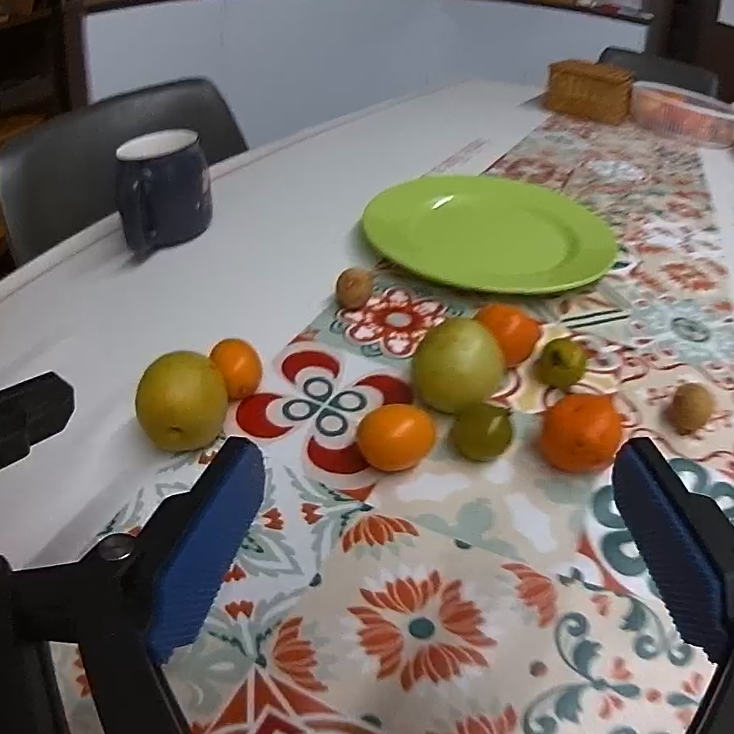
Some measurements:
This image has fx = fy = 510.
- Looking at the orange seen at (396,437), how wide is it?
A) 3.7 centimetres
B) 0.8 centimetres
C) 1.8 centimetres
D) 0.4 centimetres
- A
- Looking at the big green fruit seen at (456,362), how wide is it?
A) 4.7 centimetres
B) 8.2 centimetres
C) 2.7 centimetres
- A
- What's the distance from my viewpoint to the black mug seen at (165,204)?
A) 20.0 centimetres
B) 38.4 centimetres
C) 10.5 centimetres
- B
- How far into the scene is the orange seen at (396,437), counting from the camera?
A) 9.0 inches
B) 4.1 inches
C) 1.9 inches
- A
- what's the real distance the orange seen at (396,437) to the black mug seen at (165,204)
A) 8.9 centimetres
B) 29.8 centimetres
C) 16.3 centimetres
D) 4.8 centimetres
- B
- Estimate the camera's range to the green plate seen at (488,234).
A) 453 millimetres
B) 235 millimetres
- A
